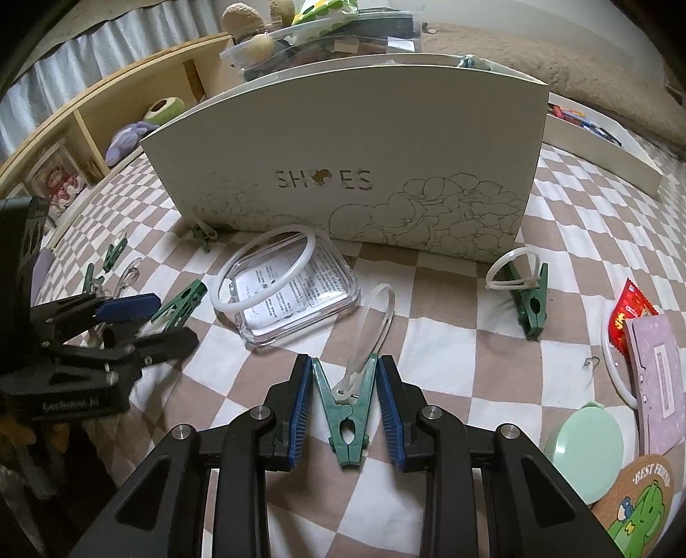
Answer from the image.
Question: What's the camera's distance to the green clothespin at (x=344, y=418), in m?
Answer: About 0.103 meters.

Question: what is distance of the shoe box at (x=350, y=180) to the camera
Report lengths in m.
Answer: About 0.140 meters.

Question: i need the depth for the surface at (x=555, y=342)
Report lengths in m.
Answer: About 0.110 meters.

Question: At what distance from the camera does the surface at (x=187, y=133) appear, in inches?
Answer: About 5.5 inches.

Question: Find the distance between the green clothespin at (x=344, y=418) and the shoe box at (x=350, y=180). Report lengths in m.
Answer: About 0.123 meters.

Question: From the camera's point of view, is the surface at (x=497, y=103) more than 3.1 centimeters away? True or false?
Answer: True.

